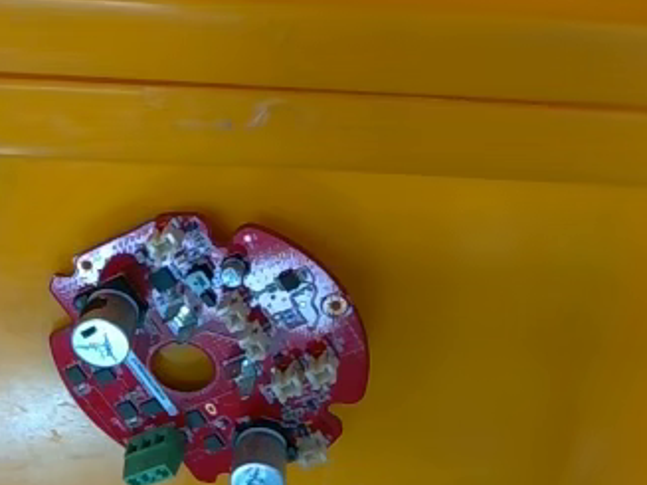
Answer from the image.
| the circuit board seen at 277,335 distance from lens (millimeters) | 216 |
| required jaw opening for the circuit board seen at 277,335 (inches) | 4 |
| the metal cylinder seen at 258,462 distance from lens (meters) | 0.22 |
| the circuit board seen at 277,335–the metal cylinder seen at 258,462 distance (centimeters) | 4 |
